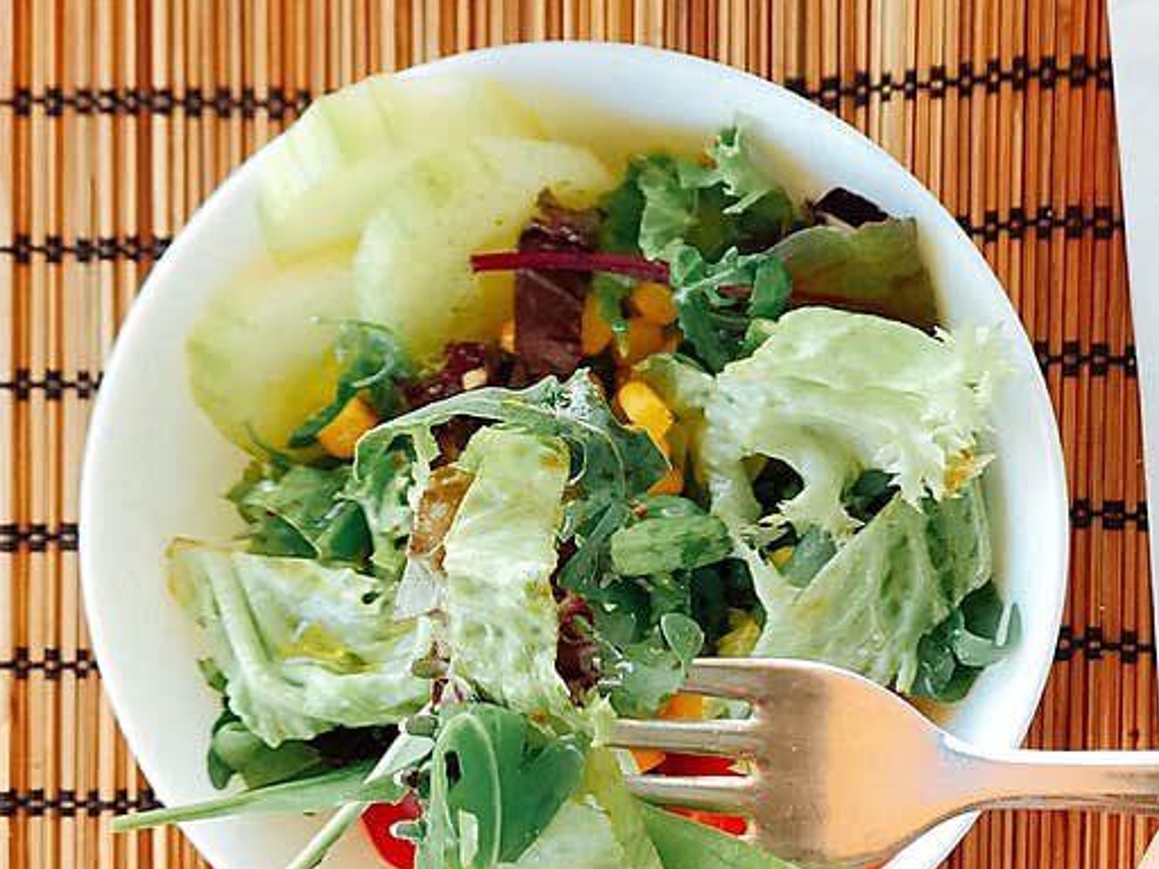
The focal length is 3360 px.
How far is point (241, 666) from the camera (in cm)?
50.1
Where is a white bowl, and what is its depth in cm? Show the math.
Pixel: (198, 471)
Opposite edges: (146, 768), (983, 261)
Apparent size = √((983 - 146)² + (768 - 261)²) = 979 px
True size ≈ 14.6 cm
Depth = focal length · true size / apparent size = 3360 · 14.6 / 979 = 50.1 cm
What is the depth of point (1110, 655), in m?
0.54
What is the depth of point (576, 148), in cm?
51.4
